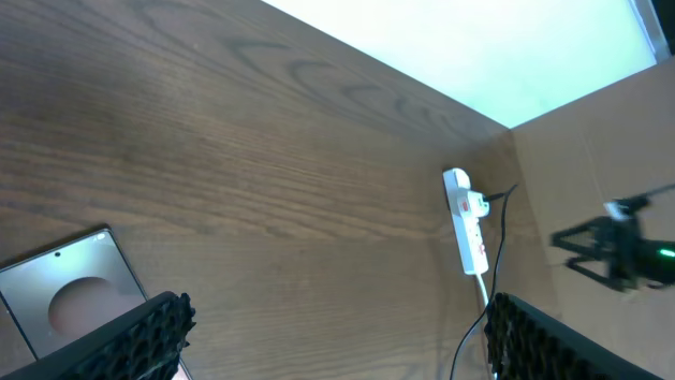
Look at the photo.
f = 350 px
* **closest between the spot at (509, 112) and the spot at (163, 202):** The spot at (163, 202).
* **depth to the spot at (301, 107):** 499 mm.
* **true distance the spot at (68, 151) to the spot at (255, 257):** 197 mm.
